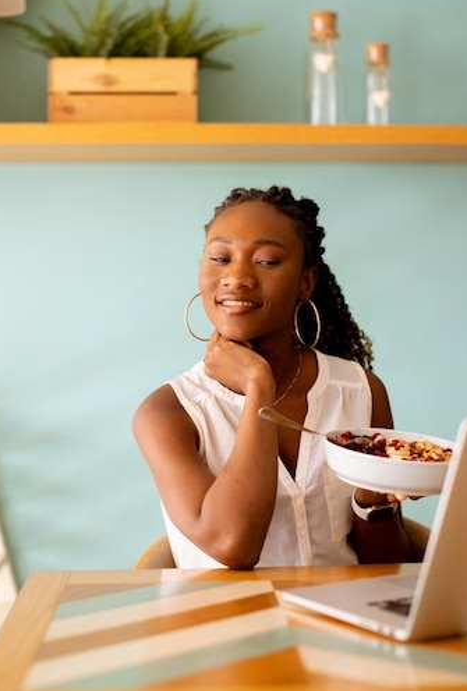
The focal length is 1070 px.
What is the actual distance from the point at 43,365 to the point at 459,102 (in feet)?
4.25

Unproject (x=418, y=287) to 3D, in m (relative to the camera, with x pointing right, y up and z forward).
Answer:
(0.49, 0.15, 2.81)

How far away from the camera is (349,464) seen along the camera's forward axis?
4.13ft

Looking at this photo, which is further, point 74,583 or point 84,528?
point 84,528

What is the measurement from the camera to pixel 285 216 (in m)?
1.73

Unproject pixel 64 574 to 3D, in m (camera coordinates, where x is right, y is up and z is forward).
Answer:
(-0.20, -0.28, 1.29)

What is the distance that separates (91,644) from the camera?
968 mm

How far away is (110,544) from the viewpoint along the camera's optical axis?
9.18 ft

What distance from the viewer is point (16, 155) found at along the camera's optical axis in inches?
103

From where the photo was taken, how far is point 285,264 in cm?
169

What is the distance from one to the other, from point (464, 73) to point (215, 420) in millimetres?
1595

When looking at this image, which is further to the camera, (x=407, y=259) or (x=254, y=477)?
(x=407, y=259)

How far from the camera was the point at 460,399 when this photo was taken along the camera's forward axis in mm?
2827

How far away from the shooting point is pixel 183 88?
2.54 meters

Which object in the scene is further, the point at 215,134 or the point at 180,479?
the point at 215,134

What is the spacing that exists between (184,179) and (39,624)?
6.09 ft

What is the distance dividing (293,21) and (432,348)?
935 millimetres

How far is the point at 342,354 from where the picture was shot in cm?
195

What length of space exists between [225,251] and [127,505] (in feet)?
4.23

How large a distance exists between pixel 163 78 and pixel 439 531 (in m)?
1.85

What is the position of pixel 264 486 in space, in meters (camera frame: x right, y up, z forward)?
(0.04, -0.19, 1.40)

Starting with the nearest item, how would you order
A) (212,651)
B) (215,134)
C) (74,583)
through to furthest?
(212,651)
(74,583)
(215,134)

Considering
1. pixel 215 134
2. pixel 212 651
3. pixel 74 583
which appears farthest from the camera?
pixel 215 134
